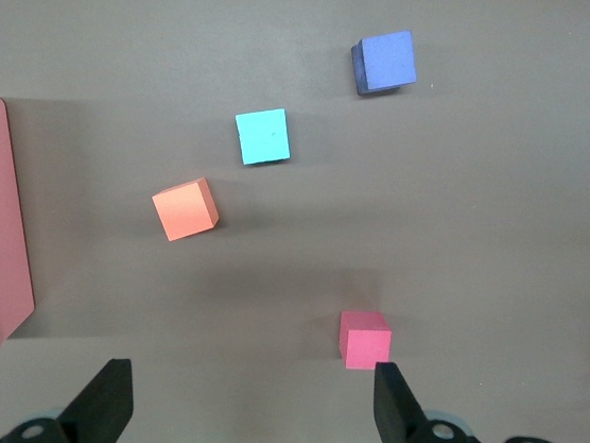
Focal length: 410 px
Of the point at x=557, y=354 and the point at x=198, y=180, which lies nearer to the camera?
point at x=198, y=180
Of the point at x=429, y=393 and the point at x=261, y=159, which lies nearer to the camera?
point at x=261, y=159
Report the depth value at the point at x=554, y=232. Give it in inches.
23.7
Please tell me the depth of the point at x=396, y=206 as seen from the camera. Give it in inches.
22.9
